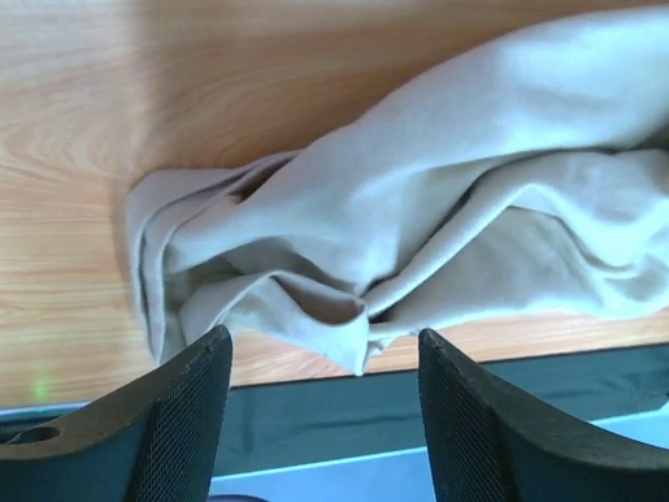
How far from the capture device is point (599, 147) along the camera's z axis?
0.194m

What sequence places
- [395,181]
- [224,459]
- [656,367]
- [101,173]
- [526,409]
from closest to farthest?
[526,409], [395,181], [101,173], [224,459], [656,367]

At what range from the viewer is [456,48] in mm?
184

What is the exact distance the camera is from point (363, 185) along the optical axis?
0.528 ft

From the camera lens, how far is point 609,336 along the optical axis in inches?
14.74

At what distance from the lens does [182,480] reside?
9.6cm

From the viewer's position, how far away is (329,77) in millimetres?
181

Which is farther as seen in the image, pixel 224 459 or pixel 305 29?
pixel 224 459

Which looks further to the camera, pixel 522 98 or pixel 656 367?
pixel 656 367

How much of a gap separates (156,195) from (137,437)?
13.1cm

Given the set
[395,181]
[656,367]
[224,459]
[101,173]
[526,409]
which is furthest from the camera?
[656,367]

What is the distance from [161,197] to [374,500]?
428mm

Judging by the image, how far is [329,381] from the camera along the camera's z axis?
1.077 ft

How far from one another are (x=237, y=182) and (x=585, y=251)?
5.65 inches

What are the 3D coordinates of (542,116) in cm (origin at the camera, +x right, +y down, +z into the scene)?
(7.0, -4.5, 17.2)

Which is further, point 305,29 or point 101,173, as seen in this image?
point 101,173

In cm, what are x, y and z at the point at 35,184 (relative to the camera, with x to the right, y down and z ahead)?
(-11.0, -2.5, 18.4)

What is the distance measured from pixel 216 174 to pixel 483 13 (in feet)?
0.362

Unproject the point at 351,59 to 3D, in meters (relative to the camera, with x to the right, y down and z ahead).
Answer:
(0.006, -0.066, 0.178)

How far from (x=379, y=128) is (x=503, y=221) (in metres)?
0.072

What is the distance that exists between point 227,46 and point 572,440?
14.9cm

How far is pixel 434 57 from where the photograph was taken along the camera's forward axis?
0.185 metres

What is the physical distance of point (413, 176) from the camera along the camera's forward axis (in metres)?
0.171
